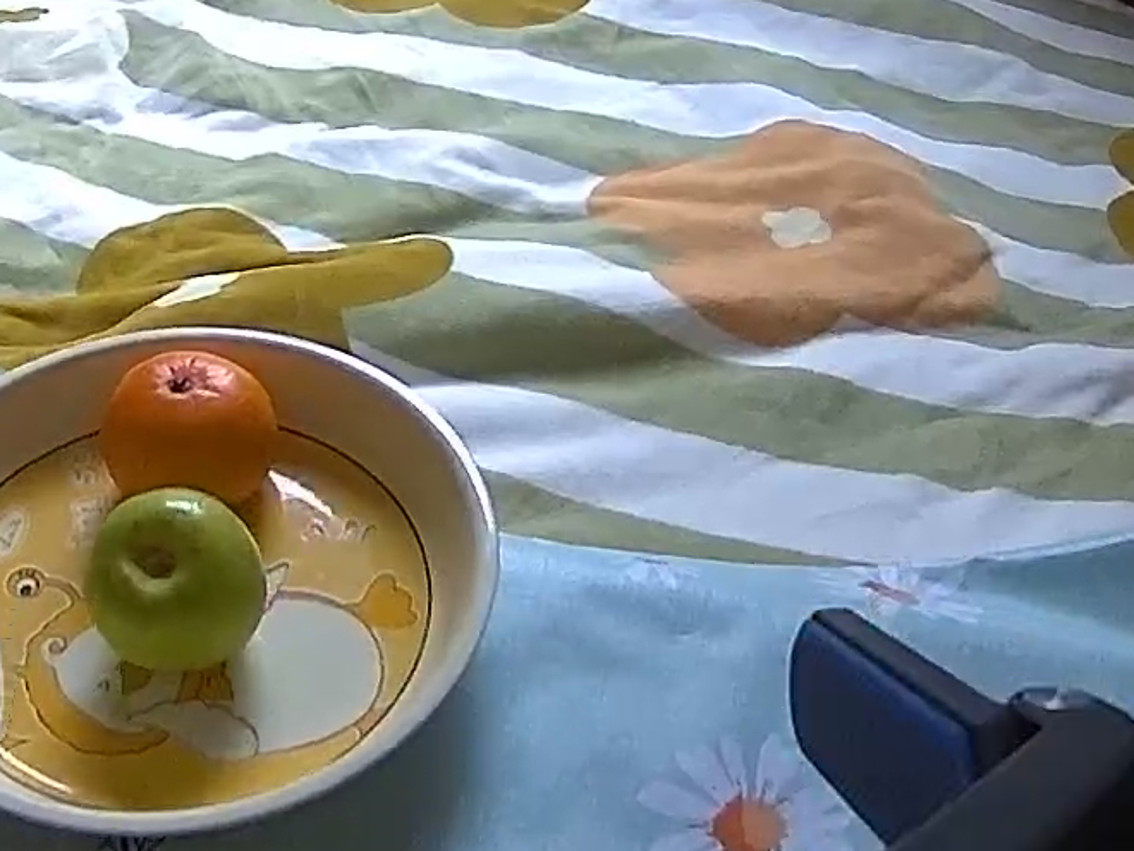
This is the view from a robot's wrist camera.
Q: Which way, right or left, should the robot turn its wrist to bring the tangerine seen at 182,422 to the middle of the picture?
A: Left
Q: Scanning the photo from top to bottom, which of the green apple or the tangerine seen at 182,422 would you reach last?
A: The green apple
Q: Would the green apple get closer to the centre if the camera's view shifted right?
A: No
Q: Does moving the green apple to the image centre require decreasing its x-coordinate?
A: No
Q: To blur out the part of the bowl seen at 373,523 for privacy, which half of the image should I blur, right or left?
A: Left
